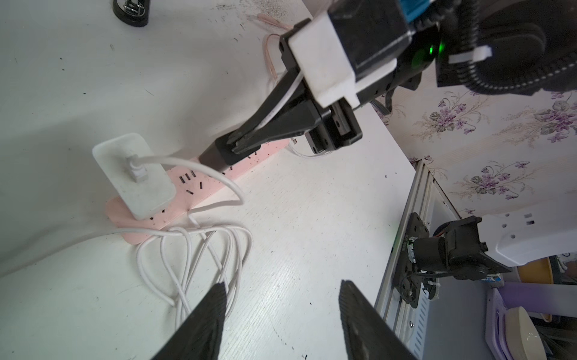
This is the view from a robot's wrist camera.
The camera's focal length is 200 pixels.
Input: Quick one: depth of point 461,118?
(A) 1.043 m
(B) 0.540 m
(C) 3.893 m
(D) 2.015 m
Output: (B) 0.540 m
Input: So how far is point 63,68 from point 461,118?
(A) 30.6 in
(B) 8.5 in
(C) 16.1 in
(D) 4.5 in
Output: (A) 30.6 in
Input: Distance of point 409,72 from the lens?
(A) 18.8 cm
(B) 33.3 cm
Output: (A) 18.8 cm
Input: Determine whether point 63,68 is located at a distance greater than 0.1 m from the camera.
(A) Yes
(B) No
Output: (A) Yes
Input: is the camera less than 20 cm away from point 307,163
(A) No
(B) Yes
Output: (A) No
